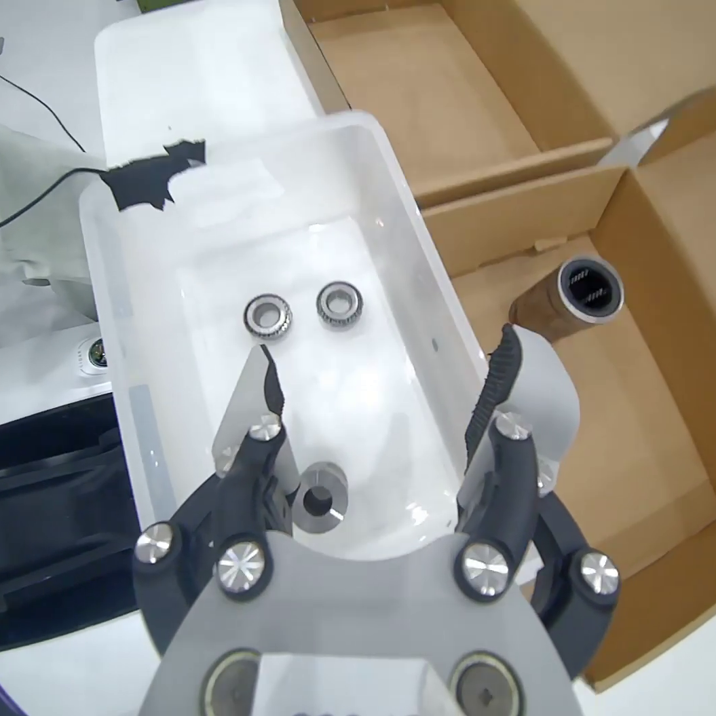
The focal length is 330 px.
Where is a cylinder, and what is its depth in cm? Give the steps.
Position in the image: (583, 292)
Edge pixels: (547, 275), (586, 327)
Size in pixels = √((586 - 547)² + (327 - 275)²) = 65 px
Physical size ≈ 4.5 cm
Depth = focal length · physical size / size in pixels = 330 · 4.5 / 65 = 22.8 cm
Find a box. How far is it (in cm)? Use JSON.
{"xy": [691, 466], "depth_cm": 26.4}
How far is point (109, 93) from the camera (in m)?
0.323
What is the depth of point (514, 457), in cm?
7.6
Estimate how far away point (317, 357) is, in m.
0.269
